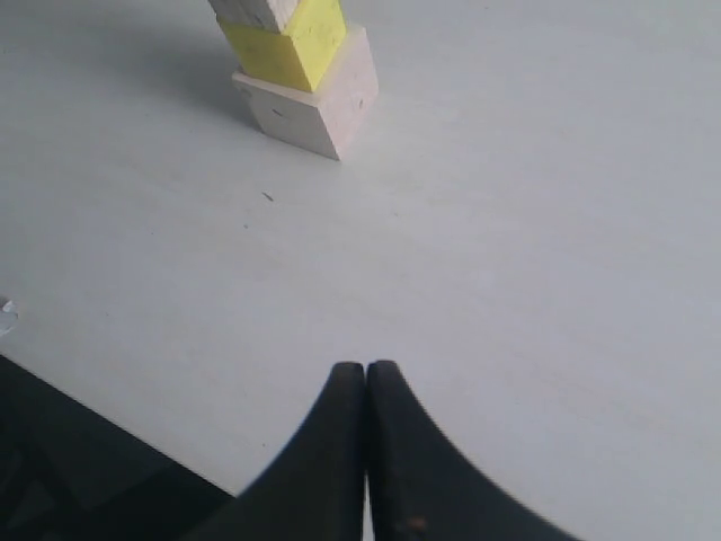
The surface at (18, 416) sits 480 millimetres from the camera.
The surface at (543, 189) sits 435 millimetres from the camera.
The surface at (81, 280) sits 492 millimetres from the camera.
The surface at (500, 516) sits 64 millimetres from the camera.
